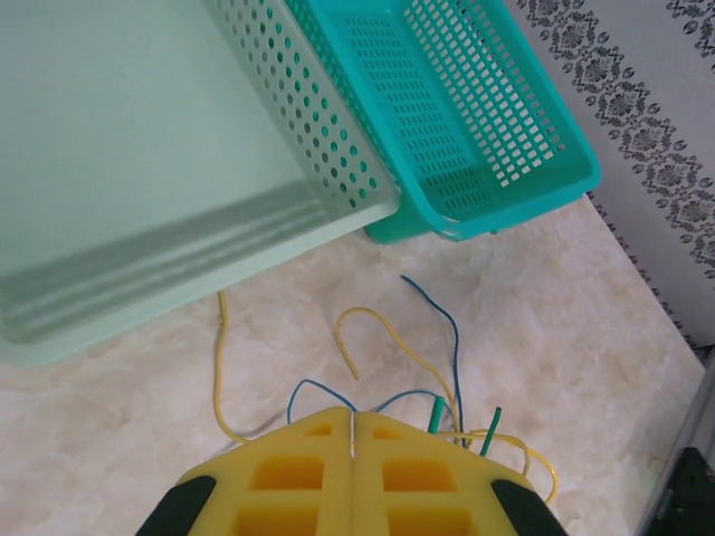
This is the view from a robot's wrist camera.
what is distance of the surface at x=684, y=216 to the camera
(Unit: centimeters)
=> Roughly 60.5 centimeters from the viewpoint.
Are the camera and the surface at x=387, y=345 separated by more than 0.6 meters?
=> No.
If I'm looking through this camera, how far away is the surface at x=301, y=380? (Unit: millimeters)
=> Maybe 322 millimeters.
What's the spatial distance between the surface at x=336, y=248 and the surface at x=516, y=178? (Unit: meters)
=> They're about 0.238 meters apart.
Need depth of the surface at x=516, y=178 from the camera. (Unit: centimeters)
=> I'd say 48.5 centimeters.
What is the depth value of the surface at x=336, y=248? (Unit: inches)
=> Around 14.9 inches.
